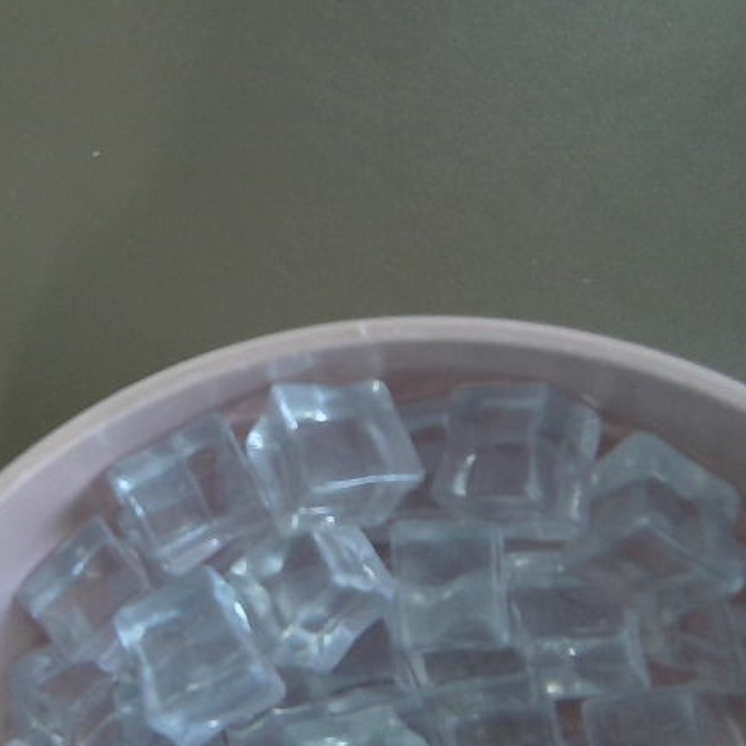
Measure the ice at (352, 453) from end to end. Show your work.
Physical span ≈ 3.0 cm
Edge pixels: (249, 458), (415, 451)
Span in pixels = √((415 − 249)² + (458 − 451)²) = 166 px
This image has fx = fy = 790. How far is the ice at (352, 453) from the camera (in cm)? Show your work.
Depth = focal length × physical span / span in pixels = 790 × 3.0 / 166 = 14.3 cm
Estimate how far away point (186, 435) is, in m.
0.141
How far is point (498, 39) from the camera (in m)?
0.211
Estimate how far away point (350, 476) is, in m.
0.143
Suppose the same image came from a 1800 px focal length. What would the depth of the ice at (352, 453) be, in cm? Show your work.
Depth = focal length × physical span / span in pixels = 1800 × 3.0 / 166 = 32.5 cm
